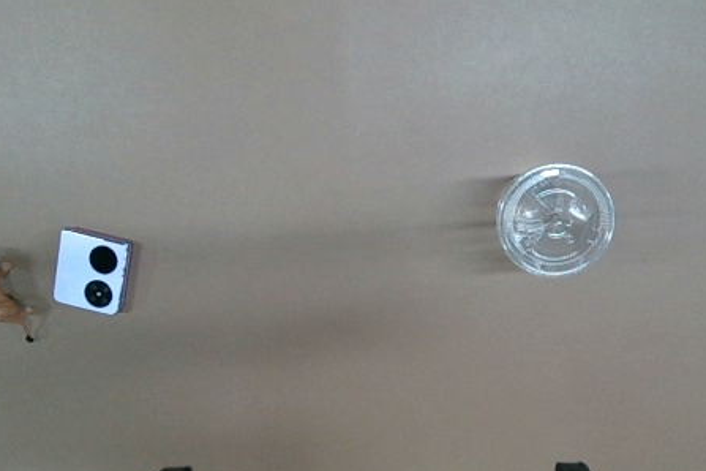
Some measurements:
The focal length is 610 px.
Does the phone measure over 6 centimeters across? Yes.
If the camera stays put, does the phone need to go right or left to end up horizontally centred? Right.
